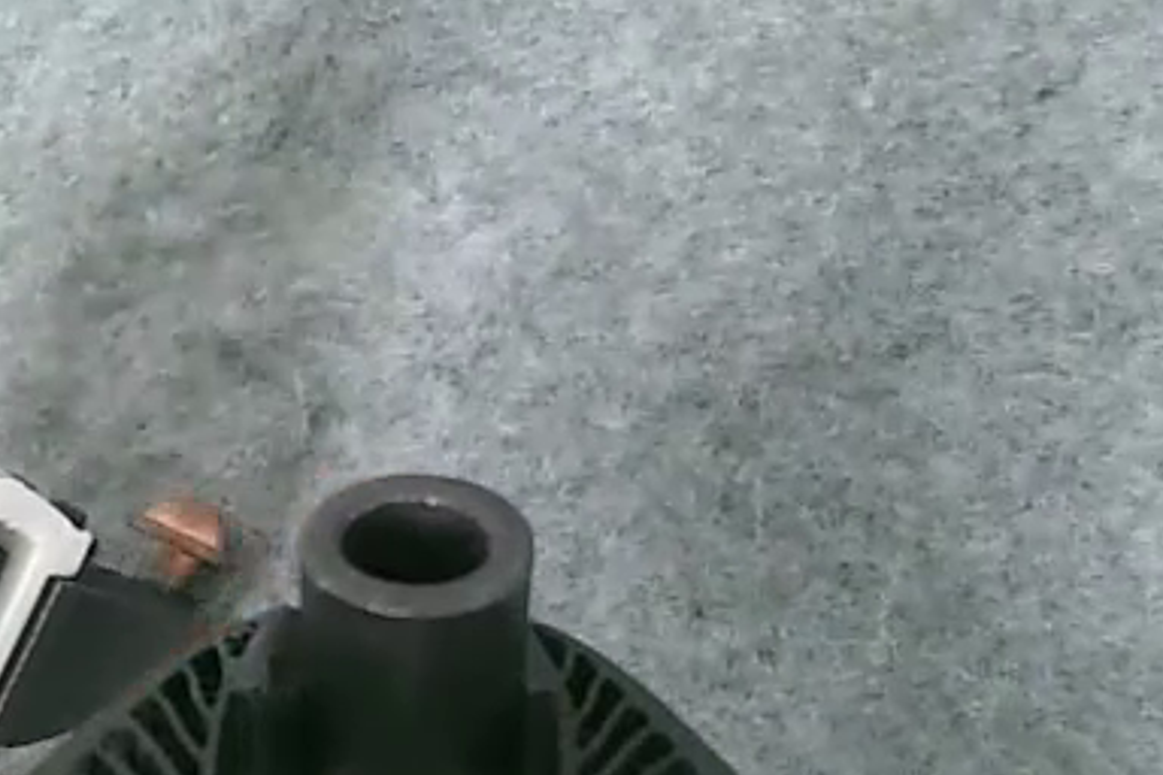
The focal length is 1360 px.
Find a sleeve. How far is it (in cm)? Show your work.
Pixel: (407, 676)
Endpoints: (263, 693), (527, 703)
Size in the image = √((527 - 263)² + (703 - 693)²) = 264 px
Physical size ≈ 2.2 cm
Depth = focal length · physical size / size in the image = 1360 · 2.2 / 264 = 11.3 cm
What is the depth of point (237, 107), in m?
0.298
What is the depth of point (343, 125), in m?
0.288
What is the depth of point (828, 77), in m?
0.260
